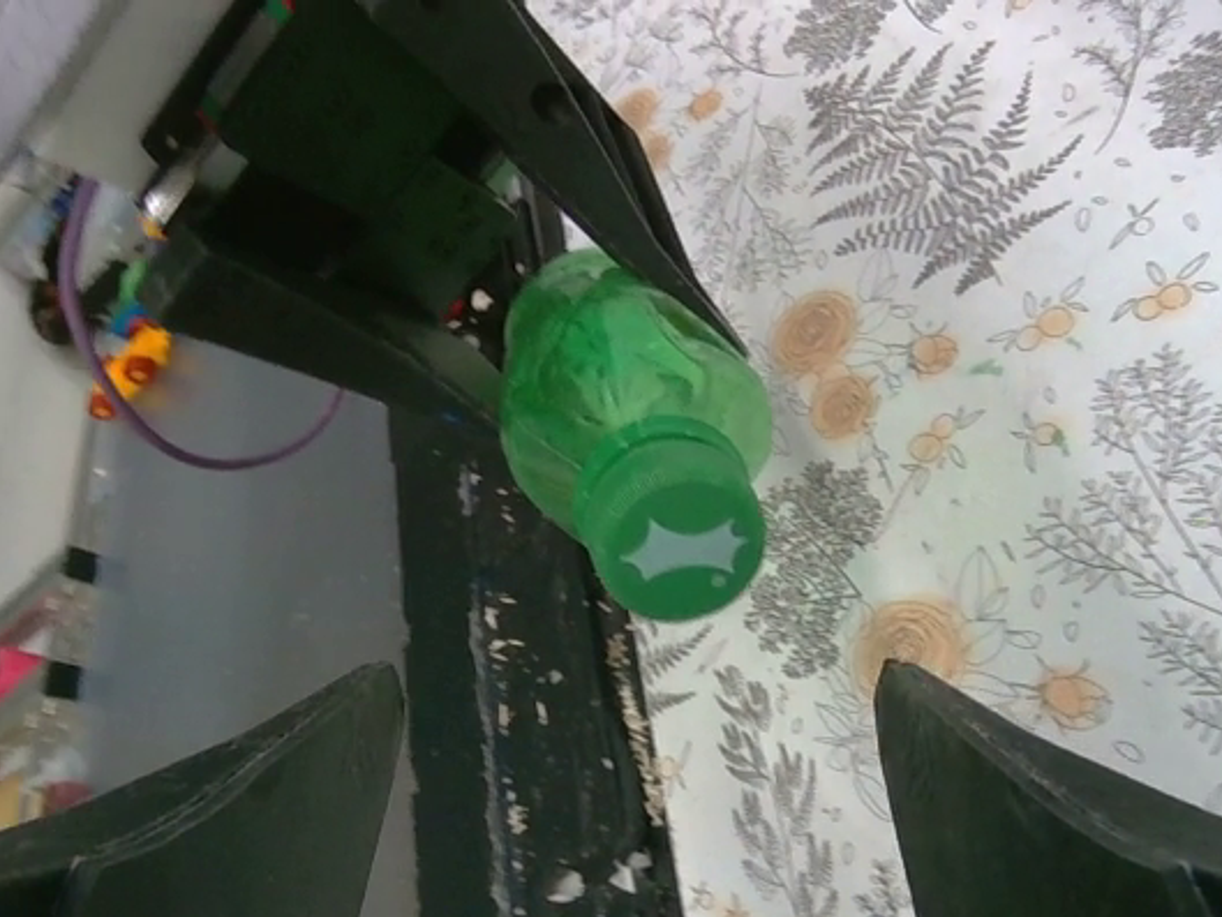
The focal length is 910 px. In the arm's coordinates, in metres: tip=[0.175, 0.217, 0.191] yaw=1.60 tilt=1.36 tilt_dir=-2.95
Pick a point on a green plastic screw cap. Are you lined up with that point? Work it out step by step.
Green plastic screw cap: pixel (671, 520)
Spot straight below the gripper: (979, 822)
Offset right in the picture ≈ 0.013 m, after correcting for the viewing angle (in raw pixels, the point is left of the landing spot)
Offset up in the picture ≈ 0.022 m
Picture right, in the arm's axes = (cos(yaw), sin(yaw)) = (cos(1.60), sin(1.60)) = (-0.029, 1.000)
Picture up, in the arm's axes = (-sin(yaw), cos(yaw)) = (-1.000, -0.029)
Move = offset right × picture right + offset up × picture up = 0.013 × (-0.029, 1.000) + 0.022 × (-1.000, -0.029) = (-0.022, 0.012) m
Target = tip + move = (0.175, 0.217) + (-0.022, 0.012) = (0.153, 0.229) m
Length of the move = √((-0.022)² + 0.012²) = 0.025 m
Lined up (within 0.02 m)? 0.025 ≥ 0.02, so no
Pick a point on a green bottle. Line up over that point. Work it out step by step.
Green bottle: pixel (634, 414)
Spot straight below the gripper: (979, 822)
Offset right in the picture ≈ -0.001 m
Offset up in the picture ≈ 0.052 m
Picture right, in the arm's axes = (cos(yaw), sin(yaw)) = (cos(1.60), sin(1.60)) = (-0.029, 1.000)
Picture up, in the arm's axes = (-sin(yaw), cos(yaw)) = (-1.000, -0.029)
Move = offset right × picture right + offset up × picture up = -0.001 × (-0.029, 1.000) + 0.052 × (-1.000, -0.029) = (-0.052, -0.003) m
Target = tip + move = (0.175, 0.217) + (-0.052, -0.003) = (0.123, 0.214) m
Length of the move = √((-0.052)² + (-0.003)²) = 0.052 m
Lined up before moving (within 0.02 m)? 0.052 ≥ 0.02, so no
